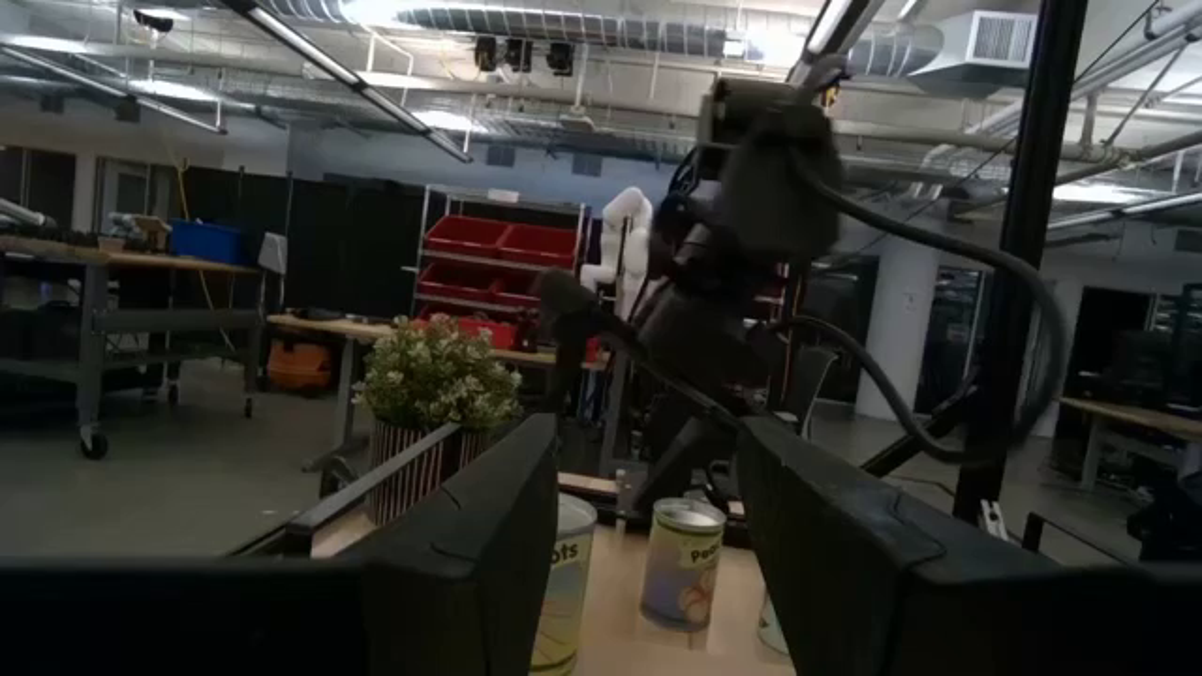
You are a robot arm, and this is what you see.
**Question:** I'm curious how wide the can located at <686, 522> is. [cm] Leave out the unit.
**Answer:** 6.5

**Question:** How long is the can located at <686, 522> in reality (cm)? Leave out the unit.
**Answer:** 11.6

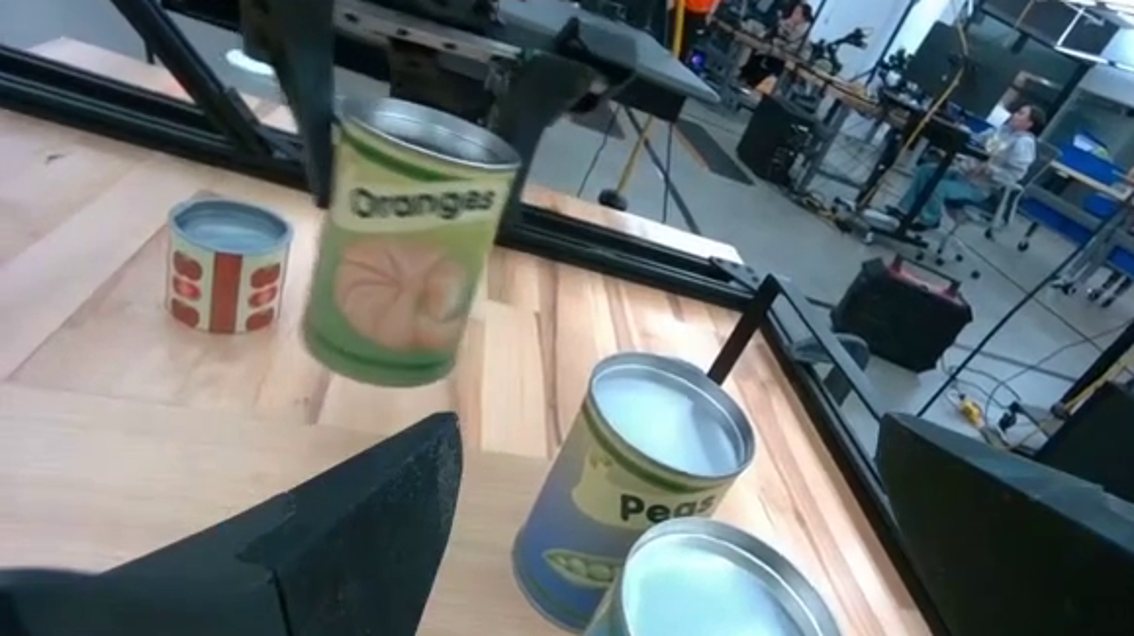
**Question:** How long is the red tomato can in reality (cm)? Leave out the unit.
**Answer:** 8.2

